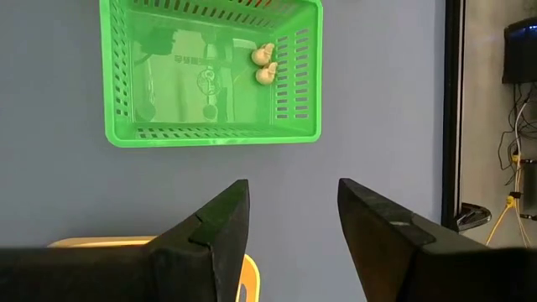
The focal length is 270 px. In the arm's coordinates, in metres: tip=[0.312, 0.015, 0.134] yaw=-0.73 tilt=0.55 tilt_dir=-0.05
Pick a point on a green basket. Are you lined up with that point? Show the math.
Green basket: pixel (187, 99)
Going straight down, the gripper lands at: (208, 168)
Error right in the image: about -0.018 m
Error up in the image: about 0.058 m
Image right, in the arm's axes = (cos(yaw), sin(yaw)) = (cos(-0.73), sin(-0.73)) = (0.745, -0.667)
Image up, in the arm's axes = (-sin(yaw), cos(yaw)) = (0.667, 0.745)
Move = error right * image right + error up * image up = -0.018 * (0.745, -0.667) + 0.058 * (0.667, 0.745) = (0.025, 0.055) m
Goal = tip + move = (0.312, 0.015) + (0.025, 0.055) = (0.337, 0.070) m
Distance to move = sqrt(0.025^2 + 0.055^2) = 0.060 m
Lined up (within 0.02 m)? 0.060 >= 0.02, so no
